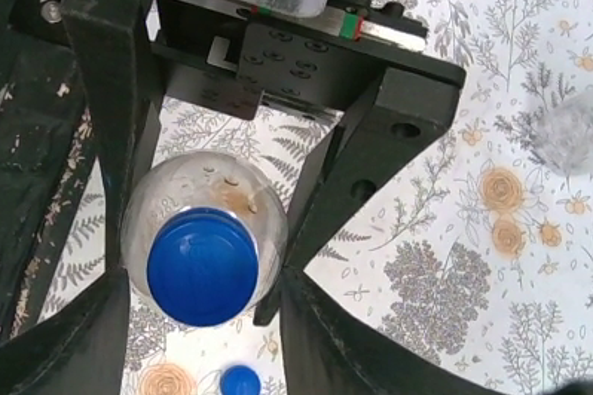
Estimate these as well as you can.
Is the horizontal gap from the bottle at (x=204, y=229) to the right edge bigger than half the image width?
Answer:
yes
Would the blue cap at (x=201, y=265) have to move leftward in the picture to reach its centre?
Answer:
no
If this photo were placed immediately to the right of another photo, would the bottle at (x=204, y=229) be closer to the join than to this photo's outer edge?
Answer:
yes
